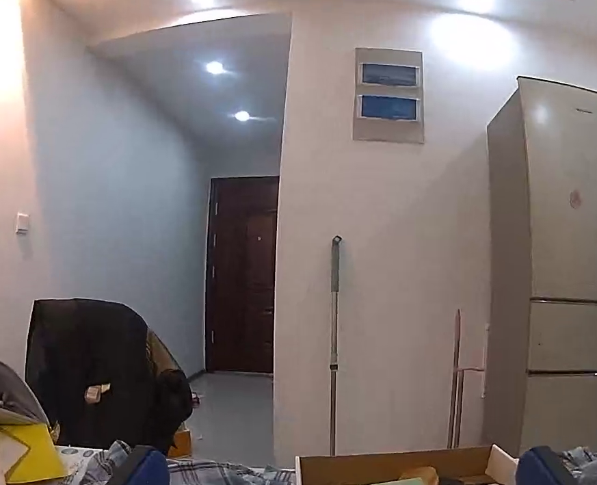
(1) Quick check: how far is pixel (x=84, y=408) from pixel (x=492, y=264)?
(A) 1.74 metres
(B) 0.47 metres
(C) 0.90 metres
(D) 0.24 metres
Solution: (A) 1.74 metres
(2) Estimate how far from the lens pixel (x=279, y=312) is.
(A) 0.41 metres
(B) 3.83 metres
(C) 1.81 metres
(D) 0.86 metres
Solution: (C) 1.81 metres
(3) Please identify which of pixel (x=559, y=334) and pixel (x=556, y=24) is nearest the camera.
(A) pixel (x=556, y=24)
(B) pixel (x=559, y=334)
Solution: (B) pixel (x=559, y=334)
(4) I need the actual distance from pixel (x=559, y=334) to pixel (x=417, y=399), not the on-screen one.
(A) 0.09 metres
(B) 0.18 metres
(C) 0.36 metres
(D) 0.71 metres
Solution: (D) 0.71 metres
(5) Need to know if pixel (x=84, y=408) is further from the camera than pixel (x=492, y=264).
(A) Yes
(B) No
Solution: (B) No
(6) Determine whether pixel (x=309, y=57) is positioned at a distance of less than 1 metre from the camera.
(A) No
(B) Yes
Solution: (A) No
